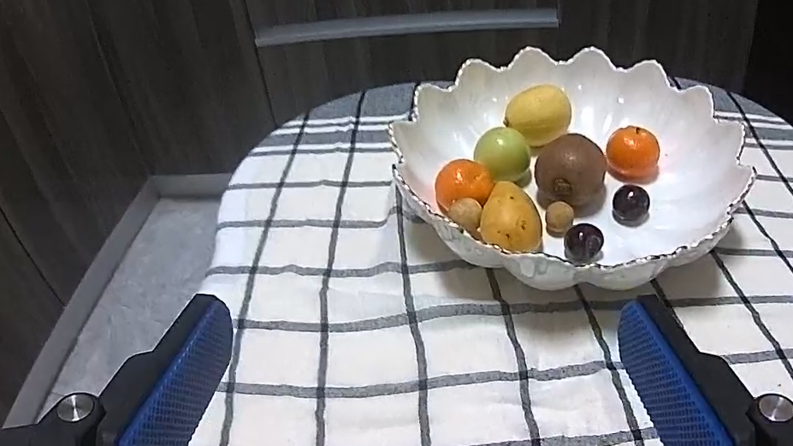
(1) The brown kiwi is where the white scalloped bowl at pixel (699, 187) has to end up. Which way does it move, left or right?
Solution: left
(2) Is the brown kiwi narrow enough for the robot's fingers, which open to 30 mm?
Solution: No.
